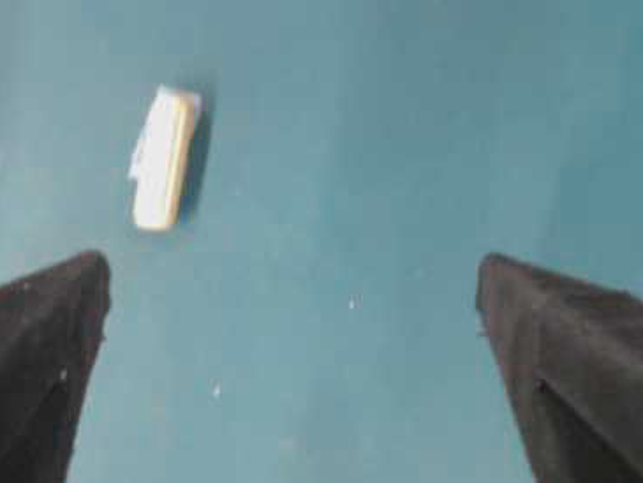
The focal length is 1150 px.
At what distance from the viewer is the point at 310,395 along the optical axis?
0.708 ft

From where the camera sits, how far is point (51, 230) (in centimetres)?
21.2

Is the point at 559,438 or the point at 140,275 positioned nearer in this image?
the point at 559,438

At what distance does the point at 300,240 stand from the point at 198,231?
0.019m

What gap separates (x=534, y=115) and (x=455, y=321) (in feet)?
0.134

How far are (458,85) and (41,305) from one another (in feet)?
0.381

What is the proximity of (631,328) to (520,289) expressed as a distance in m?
0.025

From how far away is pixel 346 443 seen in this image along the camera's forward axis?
0.710ft

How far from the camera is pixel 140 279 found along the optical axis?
0.213m

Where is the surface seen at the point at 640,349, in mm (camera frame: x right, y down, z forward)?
(30, 10, 109)

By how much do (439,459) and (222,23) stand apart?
3.58 inches

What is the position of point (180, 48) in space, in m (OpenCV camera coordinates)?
(-0.026, -0.036, 0.211)

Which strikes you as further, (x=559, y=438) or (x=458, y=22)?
(x=458, y=22)

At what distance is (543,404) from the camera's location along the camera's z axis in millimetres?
139

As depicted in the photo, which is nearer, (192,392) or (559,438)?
(559,438)

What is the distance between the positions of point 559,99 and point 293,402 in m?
0.075

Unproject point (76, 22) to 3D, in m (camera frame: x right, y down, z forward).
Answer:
(-0.045, -0.041, 0.210)

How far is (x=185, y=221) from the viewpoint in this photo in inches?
8.38

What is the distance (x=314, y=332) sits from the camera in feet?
0.706

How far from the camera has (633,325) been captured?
11.7 cm

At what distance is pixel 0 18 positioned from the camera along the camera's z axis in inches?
8.23
